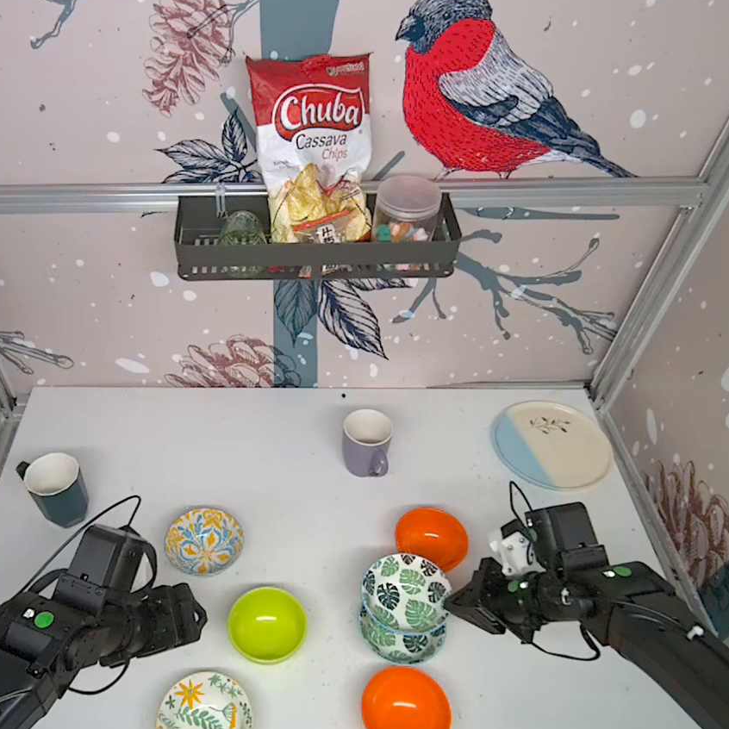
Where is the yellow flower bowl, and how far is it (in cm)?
(205, 721), 82.9 cm
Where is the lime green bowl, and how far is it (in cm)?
(267, 626), 90.3 cm
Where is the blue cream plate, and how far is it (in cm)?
(552, 445), 116.2 cm
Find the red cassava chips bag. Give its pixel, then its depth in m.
(313, 114), 0.805 m
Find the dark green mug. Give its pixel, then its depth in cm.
(53, 481), 101.5 cm
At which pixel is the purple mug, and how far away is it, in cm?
(368, 432), 110.1 cm
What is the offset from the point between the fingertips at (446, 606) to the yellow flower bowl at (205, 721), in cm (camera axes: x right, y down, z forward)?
-32.1, 15.1, -0.7
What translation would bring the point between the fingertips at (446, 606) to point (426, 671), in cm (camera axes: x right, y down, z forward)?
-2.2, 9.6, 2.3
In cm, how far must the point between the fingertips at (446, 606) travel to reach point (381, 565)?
10.2
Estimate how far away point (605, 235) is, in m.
1.051
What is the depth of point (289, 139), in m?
0.805
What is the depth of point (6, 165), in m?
0.925
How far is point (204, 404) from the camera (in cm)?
125.2
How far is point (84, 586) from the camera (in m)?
0.584
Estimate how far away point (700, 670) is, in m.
0.505
